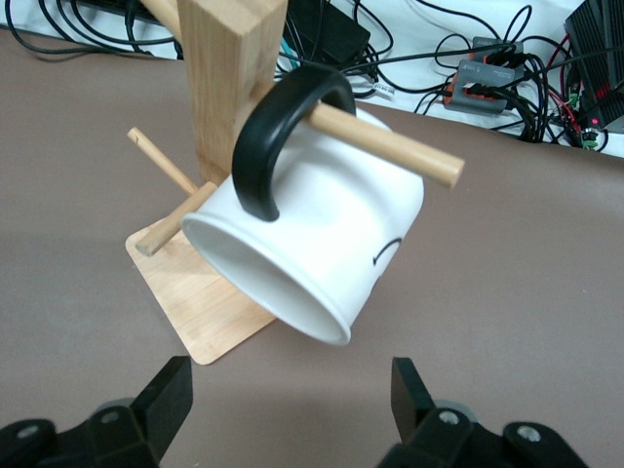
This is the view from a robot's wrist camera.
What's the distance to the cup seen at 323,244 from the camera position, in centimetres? Close to 14.8 cm.
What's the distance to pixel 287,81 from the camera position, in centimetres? Close to 13.0 cm.
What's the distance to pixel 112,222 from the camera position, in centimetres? Close to 41.6 cm.
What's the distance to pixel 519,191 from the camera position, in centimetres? Close to 55.2 cm.
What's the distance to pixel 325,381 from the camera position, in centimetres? Close to 41.1 cm.
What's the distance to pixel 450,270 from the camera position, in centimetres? Close to 48.9 cm.
